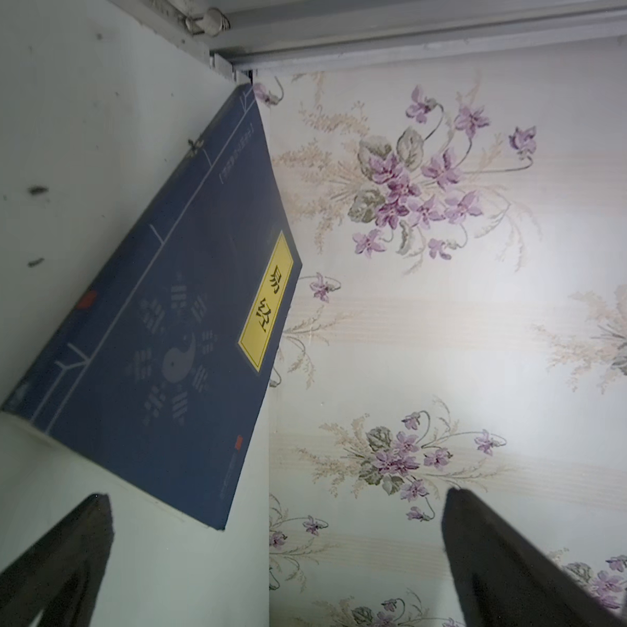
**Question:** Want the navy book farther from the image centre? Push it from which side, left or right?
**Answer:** right

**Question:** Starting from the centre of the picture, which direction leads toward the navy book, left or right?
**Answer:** left

